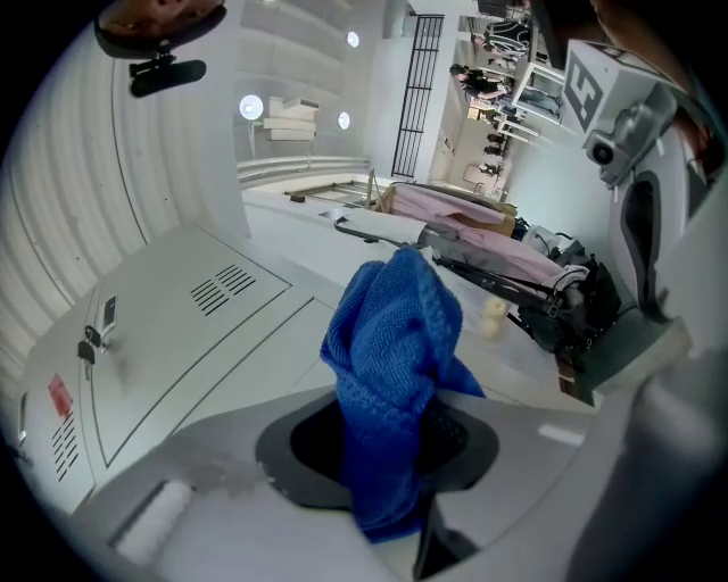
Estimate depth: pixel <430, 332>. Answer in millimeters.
70 mm
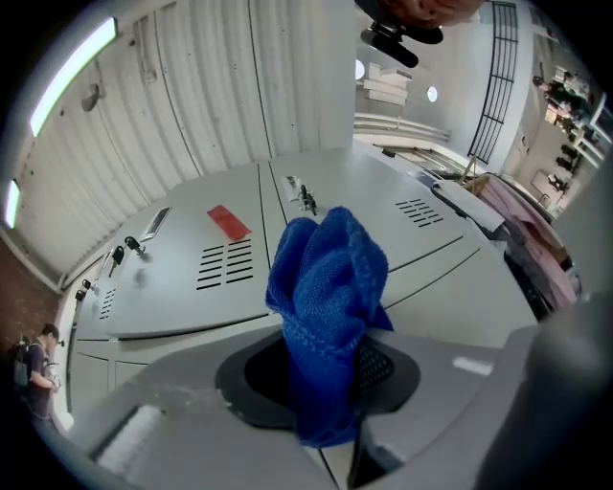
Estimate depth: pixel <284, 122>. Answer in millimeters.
1042 mm
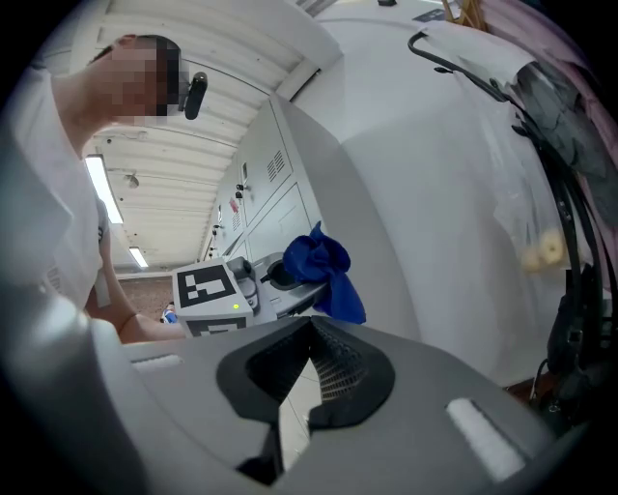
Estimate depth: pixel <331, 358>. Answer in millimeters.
76 mm
